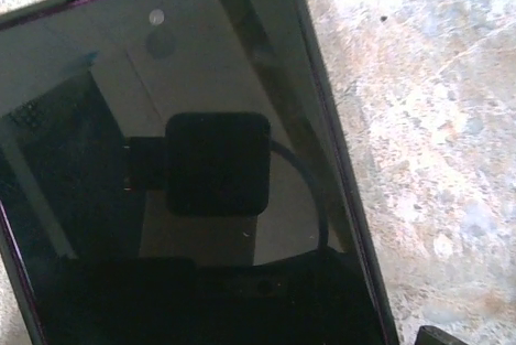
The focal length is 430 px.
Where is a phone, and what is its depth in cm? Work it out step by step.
Position in the image: (147, 114)
Edge pixels: (17, 295), (358, 194)
Apparent span = sqrt((358 - 17)^2 + (295 - 194)^2) = 356 px
Real span ≈ 7.4 cm
Distance = focal length * real span / apparent span = 430 * 7.4 / 356 = 8.9 cm
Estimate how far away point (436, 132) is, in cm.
9.9
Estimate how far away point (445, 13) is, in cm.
9.7
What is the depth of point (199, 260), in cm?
9.1
